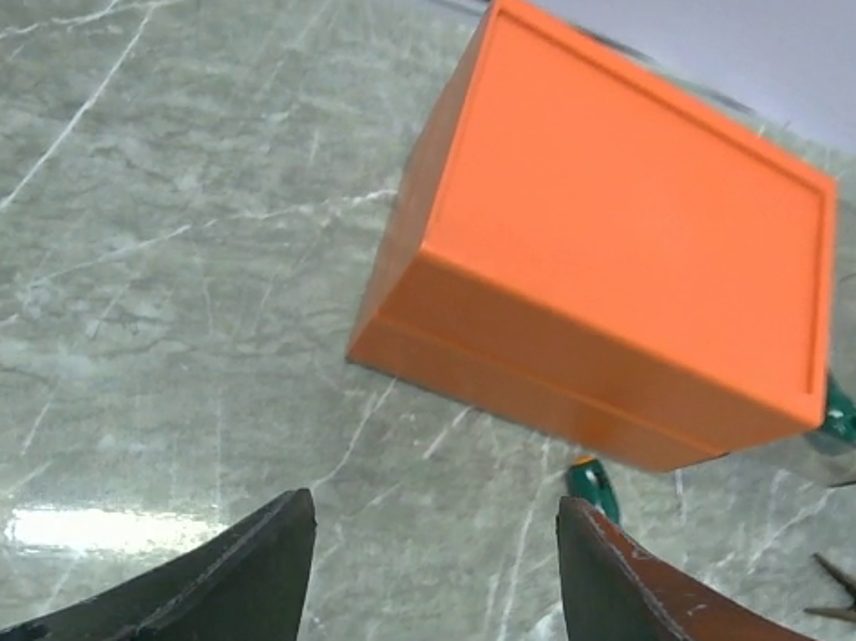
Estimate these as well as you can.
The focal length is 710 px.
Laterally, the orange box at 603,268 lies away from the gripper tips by 3 inches right.
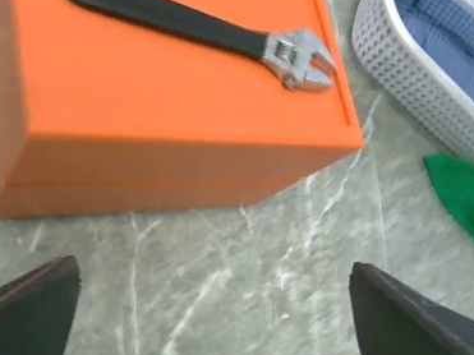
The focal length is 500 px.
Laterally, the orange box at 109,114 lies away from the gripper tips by 2 inches left.
